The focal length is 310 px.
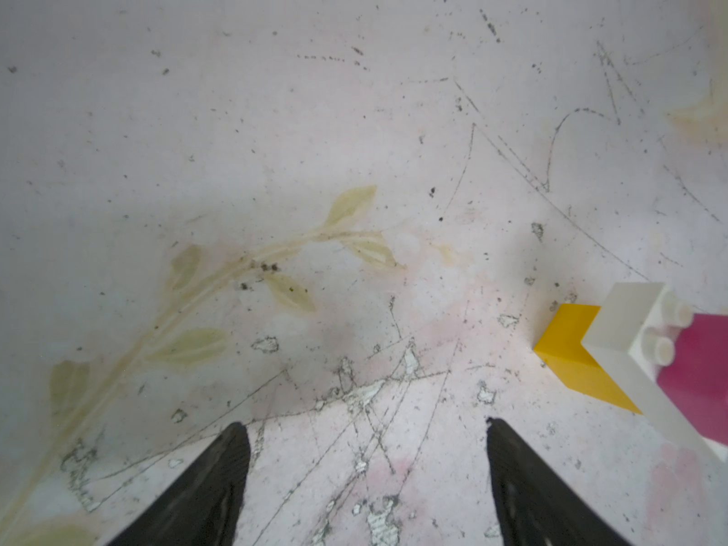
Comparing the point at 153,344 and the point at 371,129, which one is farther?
the point at 371,129

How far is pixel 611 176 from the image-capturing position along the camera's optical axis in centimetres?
18.4

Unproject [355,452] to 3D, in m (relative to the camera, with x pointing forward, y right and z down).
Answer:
(0.141, -0.004, 0.076)

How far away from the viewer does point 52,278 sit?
0.12 metres

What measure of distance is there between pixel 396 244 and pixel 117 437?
0.13 m

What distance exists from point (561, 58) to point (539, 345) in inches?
6.22

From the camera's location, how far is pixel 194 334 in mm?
126

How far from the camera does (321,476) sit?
13.7 cm

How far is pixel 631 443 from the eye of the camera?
18.1cm

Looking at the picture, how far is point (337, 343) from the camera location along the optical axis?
140 mm

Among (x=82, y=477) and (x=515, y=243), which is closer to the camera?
(x=82, y=477)

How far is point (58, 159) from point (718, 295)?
1.215 ft

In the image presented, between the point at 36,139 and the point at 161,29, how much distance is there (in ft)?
0.21

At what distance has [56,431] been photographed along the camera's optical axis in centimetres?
11.5

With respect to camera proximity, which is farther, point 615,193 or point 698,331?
point 615,193

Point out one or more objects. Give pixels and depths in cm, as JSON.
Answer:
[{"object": "yellow brick", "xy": [569, 365], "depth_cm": 14.9}]

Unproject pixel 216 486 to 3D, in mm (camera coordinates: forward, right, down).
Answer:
(77, -36, 49)

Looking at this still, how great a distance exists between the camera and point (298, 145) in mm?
139
